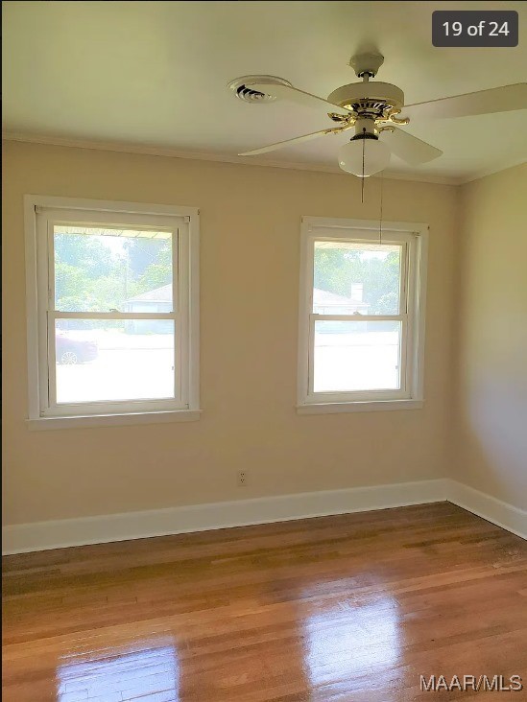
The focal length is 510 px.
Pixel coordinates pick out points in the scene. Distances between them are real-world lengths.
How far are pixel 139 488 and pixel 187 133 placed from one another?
225cm

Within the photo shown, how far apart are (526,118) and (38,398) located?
3.19m

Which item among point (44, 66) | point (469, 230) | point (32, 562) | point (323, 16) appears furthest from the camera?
point (469, 230)

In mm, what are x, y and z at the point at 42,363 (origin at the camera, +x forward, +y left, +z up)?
(3178, 1363, -80)

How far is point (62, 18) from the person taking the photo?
1769 mm

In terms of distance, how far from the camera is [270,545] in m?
3.32

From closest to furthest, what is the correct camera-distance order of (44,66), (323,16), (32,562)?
(323,16) < (44,66) < (32,562)

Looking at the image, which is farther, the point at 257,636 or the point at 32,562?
the point at 32,562

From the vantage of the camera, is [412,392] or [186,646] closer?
[186,646]

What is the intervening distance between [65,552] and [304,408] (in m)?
1.82

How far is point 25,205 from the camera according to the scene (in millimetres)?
3057

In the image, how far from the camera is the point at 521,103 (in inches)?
72.7

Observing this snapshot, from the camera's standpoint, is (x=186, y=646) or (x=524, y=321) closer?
(x=186, y=646)

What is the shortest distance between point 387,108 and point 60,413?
8.36 feet

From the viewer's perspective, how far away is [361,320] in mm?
3891

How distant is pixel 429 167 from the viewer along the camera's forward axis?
3.64m

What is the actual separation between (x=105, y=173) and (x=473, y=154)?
2.36 meters

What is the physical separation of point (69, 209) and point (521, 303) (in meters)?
3.01

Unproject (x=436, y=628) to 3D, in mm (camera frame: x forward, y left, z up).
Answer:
(2457, -825, -1326)

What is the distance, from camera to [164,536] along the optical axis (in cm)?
345

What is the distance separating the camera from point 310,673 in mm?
2152

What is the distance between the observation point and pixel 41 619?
2.50 m

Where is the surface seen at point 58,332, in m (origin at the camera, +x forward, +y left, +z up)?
(3.24, 1.29, 0.12)
